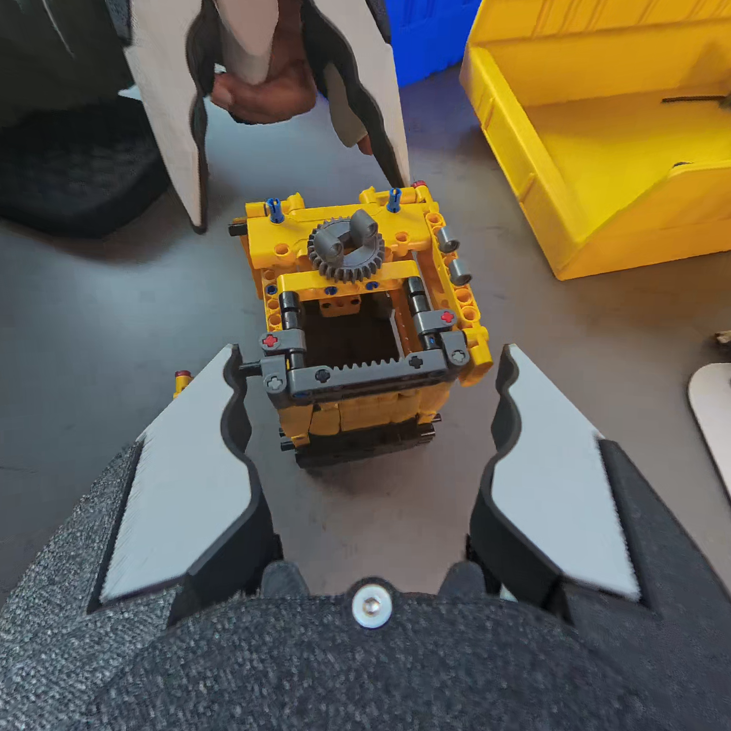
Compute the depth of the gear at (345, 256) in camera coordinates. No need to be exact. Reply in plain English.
The camera sees the gear at (345, 256) at a depth of 13 centimeters.

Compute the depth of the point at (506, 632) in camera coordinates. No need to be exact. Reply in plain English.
The camera sees the point at (506, 632) at a depth of 5 centimeters.

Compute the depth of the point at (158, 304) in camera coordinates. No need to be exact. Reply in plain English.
The camera sees the point at (158, 304) at a depth of 24 centimeters.

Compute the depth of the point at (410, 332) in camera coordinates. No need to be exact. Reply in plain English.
The camera sees the point at (410, 332) at a depth of 15 centimeters.

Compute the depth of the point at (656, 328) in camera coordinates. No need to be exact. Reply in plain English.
The camera sees the point at (656, 328) at a depth of 24 centimeters.

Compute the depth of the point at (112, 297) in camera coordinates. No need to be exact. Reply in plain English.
The camera sees the point at (112, 297) at a depth of 25 centimeters.

